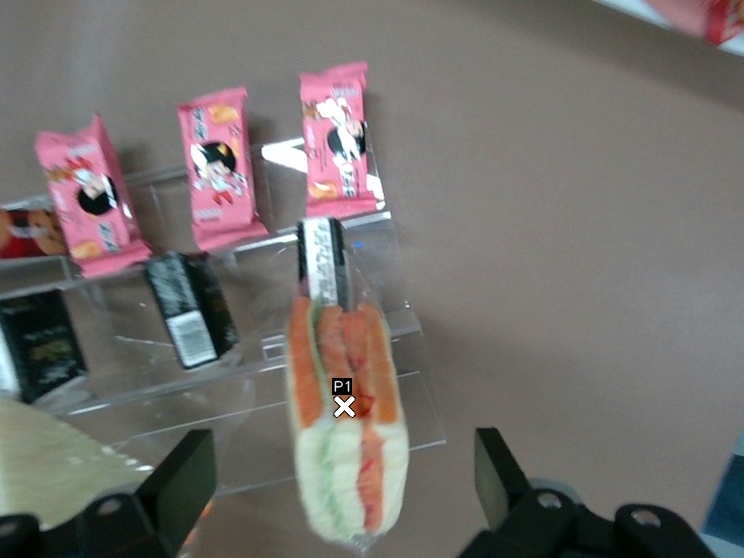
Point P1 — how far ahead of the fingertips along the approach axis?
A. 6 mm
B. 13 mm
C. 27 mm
C. 27 mm
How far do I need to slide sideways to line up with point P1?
left: 4 mm
